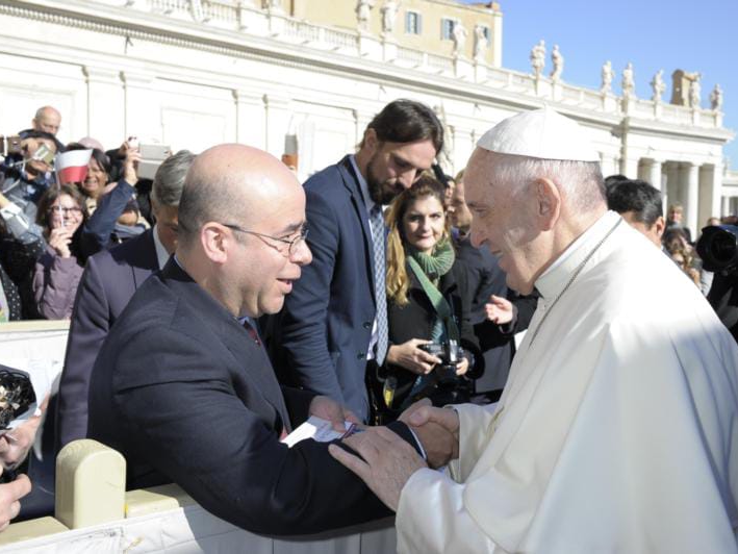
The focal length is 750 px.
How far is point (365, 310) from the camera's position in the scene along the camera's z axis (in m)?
3.53

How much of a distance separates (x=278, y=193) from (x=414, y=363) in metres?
2.19

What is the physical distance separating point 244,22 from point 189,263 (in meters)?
26.6

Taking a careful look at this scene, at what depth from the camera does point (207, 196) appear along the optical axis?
210cm

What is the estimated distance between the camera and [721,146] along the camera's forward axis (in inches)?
2021

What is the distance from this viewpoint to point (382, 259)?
387 cm

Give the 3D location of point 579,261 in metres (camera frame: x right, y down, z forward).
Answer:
(0.60, -0.04, 2.13)

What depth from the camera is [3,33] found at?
21250 mm

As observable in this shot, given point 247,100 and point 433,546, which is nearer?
point 433,546

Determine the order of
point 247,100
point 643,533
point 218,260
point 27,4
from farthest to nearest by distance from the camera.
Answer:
point 247,100
point 27,4
point 218,260
point 643,533

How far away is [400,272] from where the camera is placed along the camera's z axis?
4393mm

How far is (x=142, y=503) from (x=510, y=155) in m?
1.36

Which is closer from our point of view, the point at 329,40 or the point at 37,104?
the point at 37,104

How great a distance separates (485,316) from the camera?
4819 mm

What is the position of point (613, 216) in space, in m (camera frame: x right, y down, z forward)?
(0.72, -0.18, 2.19)

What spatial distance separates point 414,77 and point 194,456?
1257 inches

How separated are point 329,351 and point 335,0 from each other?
136 ft

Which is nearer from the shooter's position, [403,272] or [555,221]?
[555,221]

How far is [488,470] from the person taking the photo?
1.90 metres

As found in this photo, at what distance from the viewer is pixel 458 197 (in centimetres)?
606

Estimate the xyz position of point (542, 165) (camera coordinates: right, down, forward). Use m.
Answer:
(0.50, -0.32, 2.13)

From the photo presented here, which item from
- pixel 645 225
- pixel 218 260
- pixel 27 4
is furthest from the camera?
pixel 27 4

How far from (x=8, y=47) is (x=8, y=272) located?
63.2 ft
